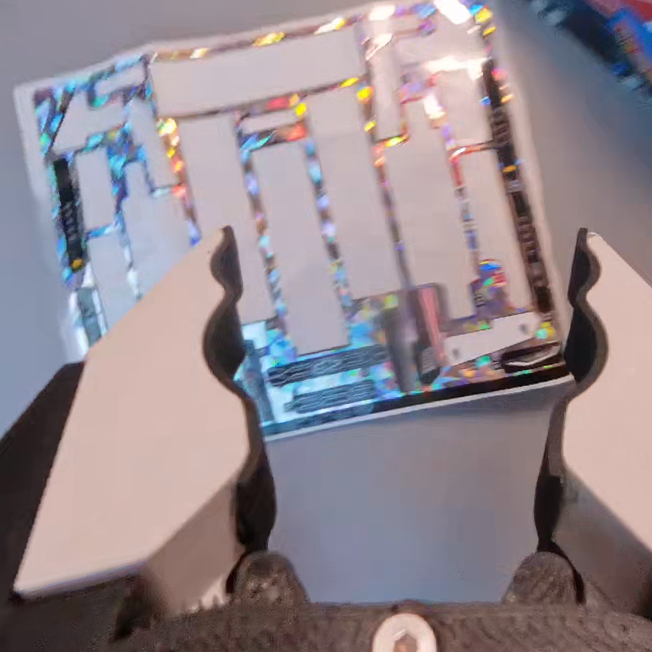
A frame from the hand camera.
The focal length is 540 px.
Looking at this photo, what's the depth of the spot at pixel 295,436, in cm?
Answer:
About 22.5 cm.
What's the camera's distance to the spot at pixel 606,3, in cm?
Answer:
About 17.5 cm.
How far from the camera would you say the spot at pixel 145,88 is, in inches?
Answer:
About 8.9 in.
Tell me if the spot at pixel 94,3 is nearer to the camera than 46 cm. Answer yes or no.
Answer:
Yes.
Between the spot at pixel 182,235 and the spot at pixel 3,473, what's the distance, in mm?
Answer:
About 159 mm.
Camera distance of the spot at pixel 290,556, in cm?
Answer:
About 22.7 cm.
